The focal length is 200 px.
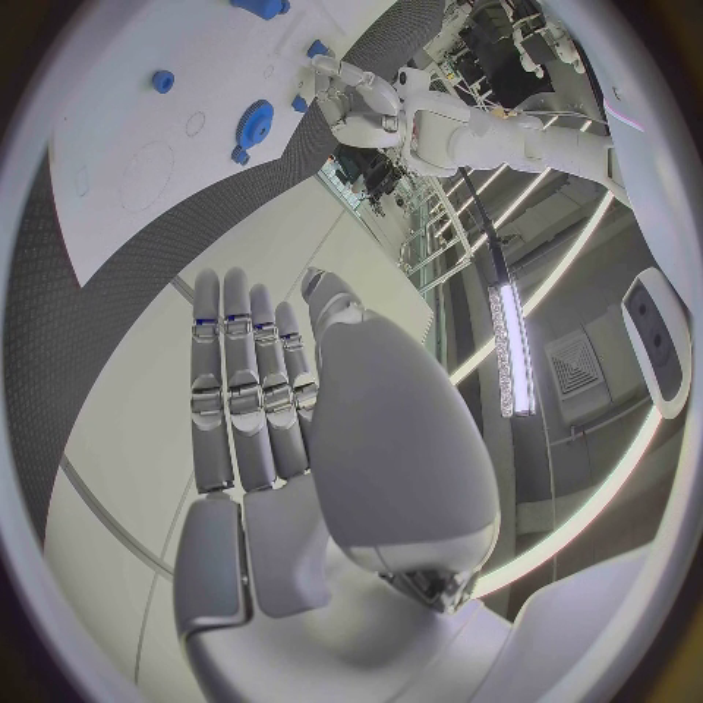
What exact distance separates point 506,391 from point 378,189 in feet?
5.899

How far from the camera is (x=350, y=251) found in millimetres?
1283

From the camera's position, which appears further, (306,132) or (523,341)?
(523,341)

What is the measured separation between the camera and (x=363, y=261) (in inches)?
51.64

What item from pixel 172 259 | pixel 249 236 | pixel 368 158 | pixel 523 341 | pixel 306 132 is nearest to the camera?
pixel 172 259

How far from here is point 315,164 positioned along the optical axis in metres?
0.530

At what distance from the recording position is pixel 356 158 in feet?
4.605

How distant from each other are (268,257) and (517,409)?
1.345 metres

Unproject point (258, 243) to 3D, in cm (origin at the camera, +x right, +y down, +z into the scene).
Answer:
(-53.6, -53.4, 109.8)

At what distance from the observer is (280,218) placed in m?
1.125

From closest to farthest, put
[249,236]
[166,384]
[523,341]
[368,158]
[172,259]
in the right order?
[172,259], [523,341], [166,384], [249,236], [368,158]

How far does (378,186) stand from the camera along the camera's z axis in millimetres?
1633

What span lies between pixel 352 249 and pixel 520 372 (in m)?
1.127

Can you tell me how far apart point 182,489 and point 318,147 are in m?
1.407

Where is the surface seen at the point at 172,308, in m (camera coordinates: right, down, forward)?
(-0.985, -0.196, 0.868)

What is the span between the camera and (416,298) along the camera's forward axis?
56.38 inches

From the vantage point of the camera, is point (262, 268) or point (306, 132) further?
point (262, 268)

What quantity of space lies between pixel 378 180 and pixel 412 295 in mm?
984

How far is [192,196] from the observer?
17.8 cm

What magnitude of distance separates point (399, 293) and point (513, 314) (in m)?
0.928

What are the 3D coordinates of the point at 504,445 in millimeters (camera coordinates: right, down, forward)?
(1957, 932, 1864)

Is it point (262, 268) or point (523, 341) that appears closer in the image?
point (523, 341)

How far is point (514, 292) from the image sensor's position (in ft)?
1.695
